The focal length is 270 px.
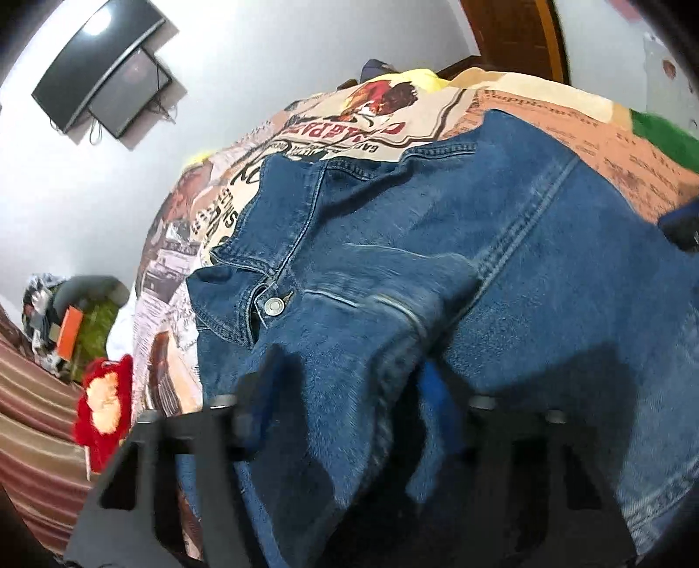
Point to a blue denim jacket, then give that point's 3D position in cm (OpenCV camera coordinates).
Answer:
(437, 245), at (5.1, -2.1, 15.2)

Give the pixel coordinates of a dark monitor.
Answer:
[98,80]

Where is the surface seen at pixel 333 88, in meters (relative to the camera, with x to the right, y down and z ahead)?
(-0.099, -1.106, 1.250)

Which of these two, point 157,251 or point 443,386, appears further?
point 157,251

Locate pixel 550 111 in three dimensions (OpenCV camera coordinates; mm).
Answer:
(215, -183, 184)

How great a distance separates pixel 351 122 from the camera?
0.352m

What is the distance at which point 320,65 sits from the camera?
1127 mm

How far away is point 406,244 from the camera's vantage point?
0.172 metres

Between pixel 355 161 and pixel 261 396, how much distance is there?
196mm

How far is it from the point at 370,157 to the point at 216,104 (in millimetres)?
1293

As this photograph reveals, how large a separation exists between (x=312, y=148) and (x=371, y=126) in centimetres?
10.1

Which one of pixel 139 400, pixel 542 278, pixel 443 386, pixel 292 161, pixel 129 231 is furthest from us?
pixel 129 231

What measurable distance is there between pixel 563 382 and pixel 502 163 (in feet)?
0.462

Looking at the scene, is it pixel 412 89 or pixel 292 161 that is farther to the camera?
pixel 412 89

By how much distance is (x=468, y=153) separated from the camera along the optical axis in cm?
19.4

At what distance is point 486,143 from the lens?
0.171 m

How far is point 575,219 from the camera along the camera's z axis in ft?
0.334

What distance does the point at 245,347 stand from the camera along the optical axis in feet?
0.721

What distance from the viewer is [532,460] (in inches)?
1.88
